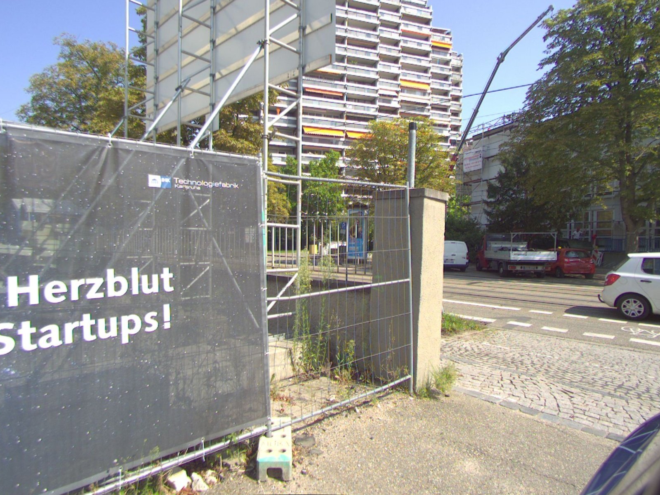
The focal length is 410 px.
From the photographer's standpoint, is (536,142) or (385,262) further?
(536,142)

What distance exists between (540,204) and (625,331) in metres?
18.8

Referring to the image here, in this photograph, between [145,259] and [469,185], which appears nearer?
[145,259]

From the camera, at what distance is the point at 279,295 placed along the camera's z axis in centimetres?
464

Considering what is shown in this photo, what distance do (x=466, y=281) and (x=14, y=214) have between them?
17032mm

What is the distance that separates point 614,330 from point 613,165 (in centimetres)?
1472

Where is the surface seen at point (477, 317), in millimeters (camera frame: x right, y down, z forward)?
(3401, 1558, 9780)

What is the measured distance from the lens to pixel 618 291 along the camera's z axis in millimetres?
9889

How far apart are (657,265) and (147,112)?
37.1ft

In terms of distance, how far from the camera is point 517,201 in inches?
1051

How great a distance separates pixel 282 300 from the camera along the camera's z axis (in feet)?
18.1

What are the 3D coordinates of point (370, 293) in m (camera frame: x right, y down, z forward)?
(0.44, 0.48, 4.55)

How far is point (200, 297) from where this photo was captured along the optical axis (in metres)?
6.15

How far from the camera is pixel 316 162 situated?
51.4 metres

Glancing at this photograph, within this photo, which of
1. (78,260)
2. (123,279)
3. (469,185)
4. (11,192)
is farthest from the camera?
(469,185)

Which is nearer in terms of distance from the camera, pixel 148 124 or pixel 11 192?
pixel 11 192

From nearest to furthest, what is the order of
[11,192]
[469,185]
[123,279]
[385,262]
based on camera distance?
[11,192] < [123,279] < [385,262] < [469,185]

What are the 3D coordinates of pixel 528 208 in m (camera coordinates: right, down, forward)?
(11.74, -2.23, 25.20)

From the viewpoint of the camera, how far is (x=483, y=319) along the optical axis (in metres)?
9.62

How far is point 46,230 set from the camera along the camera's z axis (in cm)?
193

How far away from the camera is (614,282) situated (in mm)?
9957

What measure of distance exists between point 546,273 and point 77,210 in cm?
2255

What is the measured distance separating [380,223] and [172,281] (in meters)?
2.51
